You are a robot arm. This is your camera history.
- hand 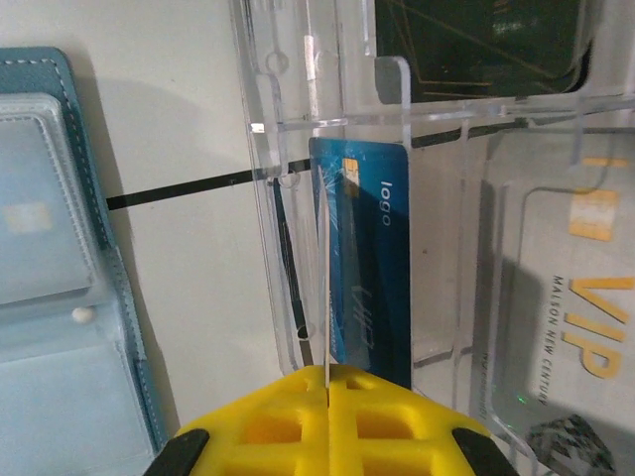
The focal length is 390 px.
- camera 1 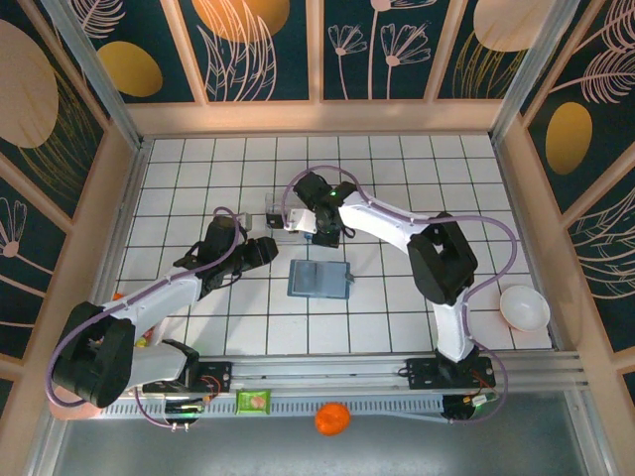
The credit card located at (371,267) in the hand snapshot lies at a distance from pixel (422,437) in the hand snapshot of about 5.4 cm.
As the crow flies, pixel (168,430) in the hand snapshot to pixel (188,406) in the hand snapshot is 1.3 cm.
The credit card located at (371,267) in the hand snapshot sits 11.1 cm from the camera.
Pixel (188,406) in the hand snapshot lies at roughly 15.4 cm from the camera.
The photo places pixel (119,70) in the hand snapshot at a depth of 11.4 cm.
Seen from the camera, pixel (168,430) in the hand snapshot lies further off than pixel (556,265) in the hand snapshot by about 6.1 cm.
